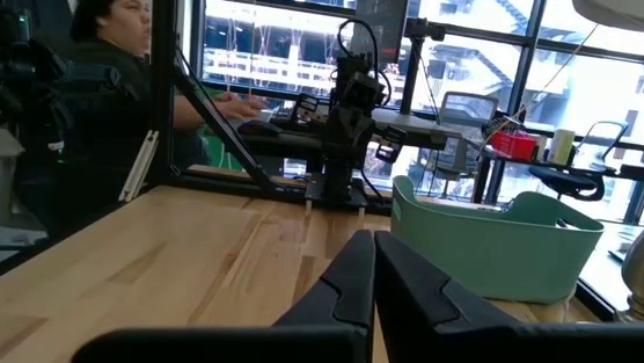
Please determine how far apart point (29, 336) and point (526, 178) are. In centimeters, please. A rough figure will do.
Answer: 346 cm
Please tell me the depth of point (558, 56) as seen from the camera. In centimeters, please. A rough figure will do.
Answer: 340 cm
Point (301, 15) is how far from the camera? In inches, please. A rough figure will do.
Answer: 134 in
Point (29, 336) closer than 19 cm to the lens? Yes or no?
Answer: No
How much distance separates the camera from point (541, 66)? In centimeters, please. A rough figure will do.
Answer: 343 cm
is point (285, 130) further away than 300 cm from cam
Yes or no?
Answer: No
